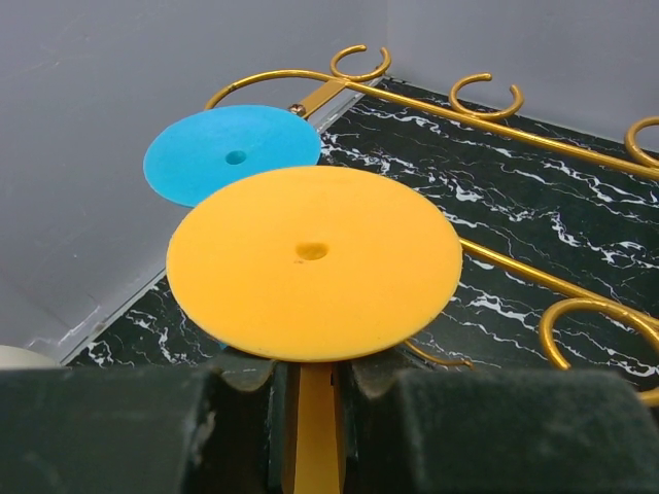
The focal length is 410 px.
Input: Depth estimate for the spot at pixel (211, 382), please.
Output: Approx. 3.9 cm.
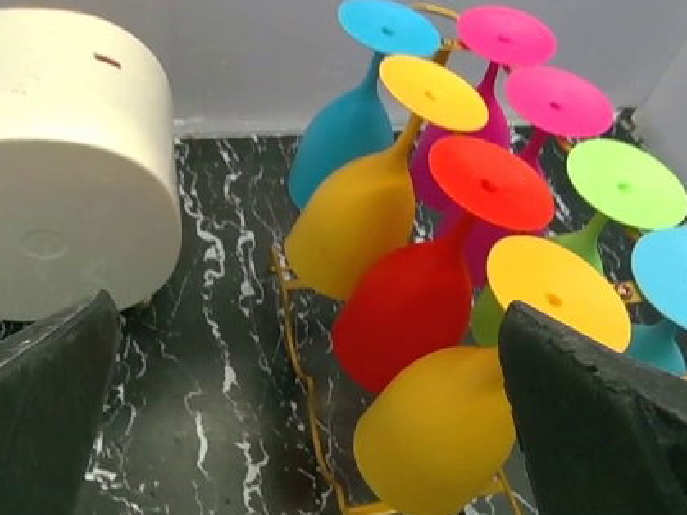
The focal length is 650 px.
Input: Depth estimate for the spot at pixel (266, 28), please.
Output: Approx. 78.3 cm.
